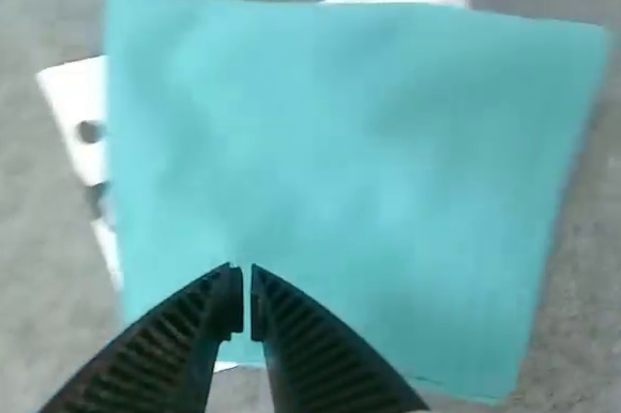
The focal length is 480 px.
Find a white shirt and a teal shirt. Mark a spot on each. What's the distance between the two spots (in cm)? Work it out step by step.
White shirt: at (76, 140), depth ≈ 19.9 cm
Teal shirt: at (343, 168), depth ≈ 18.2 cm
Gap across the image ≈ 10.7 cm
Depth gap = 19.9 - 18.2 = 1.7 cm
Straight-line distance = √(gap across the image² + depth gap²) = √(10.7² + 1.7²) = 10.8 cm
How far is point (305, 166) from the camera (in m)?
0.184
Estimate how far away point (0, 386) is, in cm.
24.3
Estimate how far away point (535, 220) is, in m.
0.171
